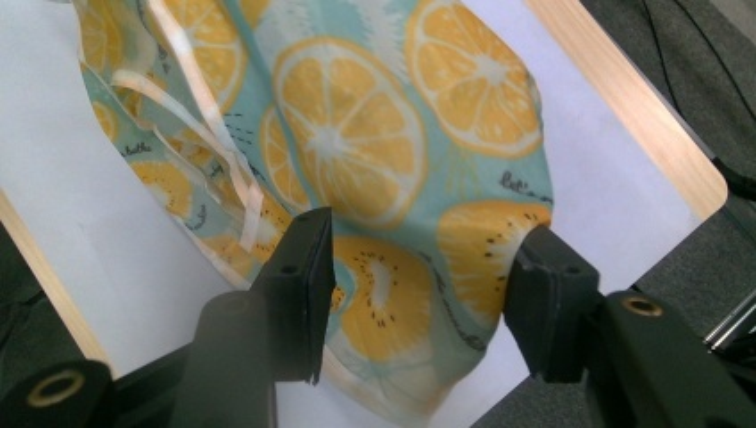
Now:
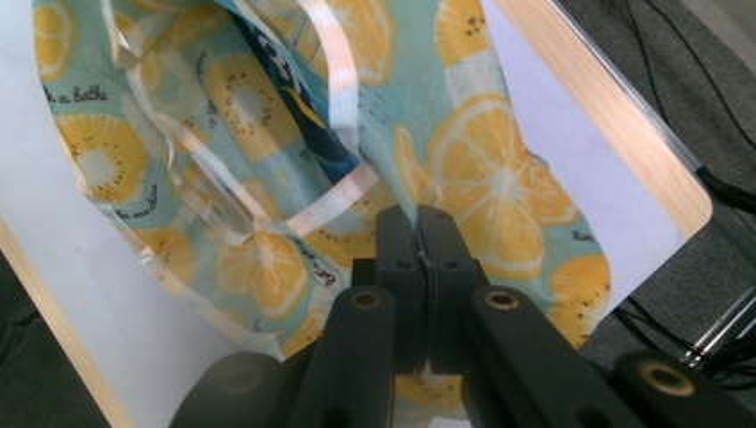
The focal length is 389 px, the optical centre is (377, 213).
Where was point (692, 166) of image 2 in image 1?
[705, 158]
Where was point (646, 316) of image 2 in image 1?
hidden
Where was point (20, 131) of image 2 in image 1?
[22, 105]
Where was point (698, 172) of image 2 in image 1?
[712, 161]
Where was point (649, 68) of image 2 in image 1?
[662, 57]
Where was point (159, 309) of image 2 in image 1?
[160, 285]
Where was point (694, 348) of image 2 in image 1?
[704, 343]
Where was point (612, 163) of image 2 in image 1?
[624, 143]
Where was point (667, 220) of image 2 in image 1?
[681, 202]
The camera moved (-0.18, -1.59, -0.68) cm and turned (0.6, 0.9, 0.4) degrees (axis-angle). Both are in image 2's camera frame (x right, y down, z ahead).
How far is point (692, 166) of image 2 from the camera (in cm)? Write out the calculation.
Same point in image 1: (705, 158)
Lens distortion: small
Corrected for the turn = (705, 158) rotated by (-0.6, -0.9, -0.4) degrees = (694, 161)
Shift in y = 161 − 166 = -5 px, too small to triangulate
Depth by eye ≈ 112.6 cm
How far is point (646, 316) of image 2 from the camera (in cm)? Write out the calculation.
Same point in image 1: hidden, so can't triangulate
Depth by eye ≈ 107.5 cm
